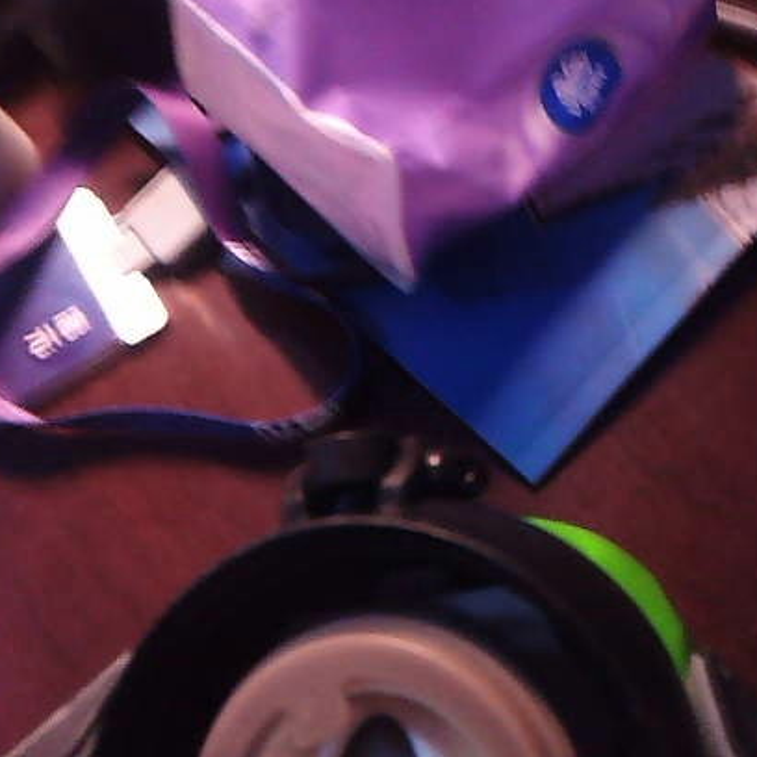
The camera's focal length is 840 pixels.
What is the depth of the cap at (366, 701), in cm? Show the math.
True span ≈ 3.2 cm
Opposite edges: (225, 701), (546, 701)
Span in pixels = 546 - 225 = 321 px
Distance from the camera = focal length · true span / span in pixels = 840 · 3.2 / 321 = 8.4 cm
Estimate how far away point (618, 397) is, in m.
0.252
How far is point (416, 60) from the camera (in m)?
0.213
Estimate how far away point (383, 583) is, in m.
0.089
